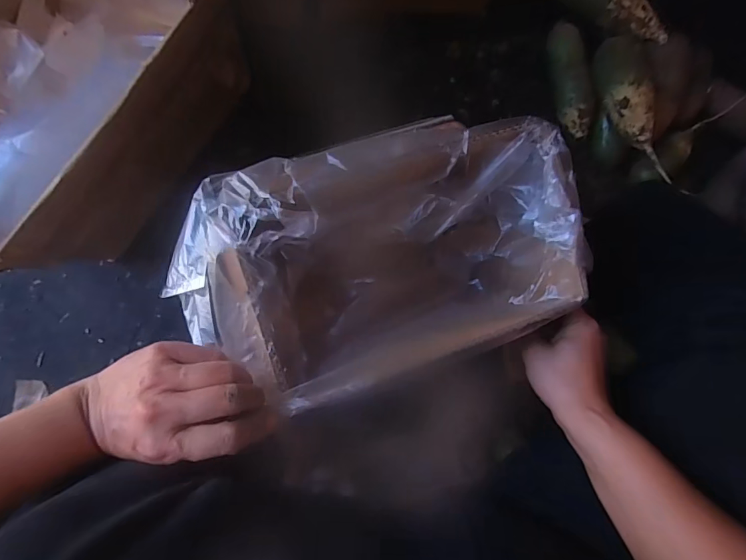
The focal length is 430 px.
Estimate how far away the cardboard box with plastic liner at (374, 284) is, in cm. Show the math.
Edge pixels: (162, 295), (572, 171)
Real size ≈ 32.8 cm
Size in the image = √((572 − 162)² + (295 − 171)²) = 428 px
Depth = focal length × real size / size in the image = 430 × 32.8 / 428 = 33.0 cm
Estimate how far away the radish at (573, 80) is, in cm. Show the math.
Edge pixels: (562, 21), (580, 138)
Real size ≈ 18.9 cm
Size in the image = √((580 − 562)² + (138 − 21)²) = 118 px
Depth = focal length × real size / size in the image = 430 × 18.9 / 118 = 68.9 cm
